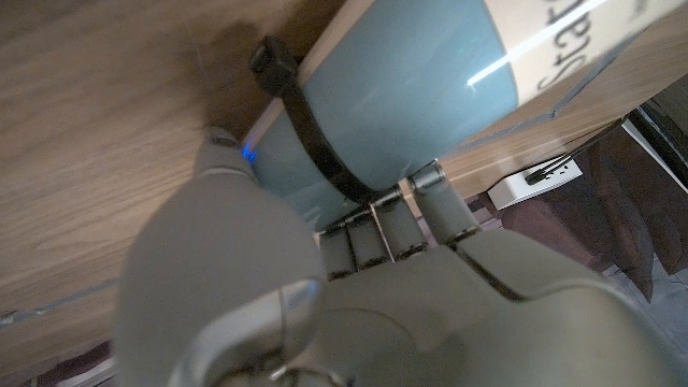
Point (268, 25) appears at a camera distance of 9 cm.
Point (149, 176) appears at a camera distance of 14 cm.
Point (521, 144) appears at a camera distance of 32 cm.
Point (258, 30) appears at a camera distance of 9 cm.
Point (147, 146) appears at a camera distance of 12 cm.
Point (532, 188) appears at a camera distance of 44 cm.
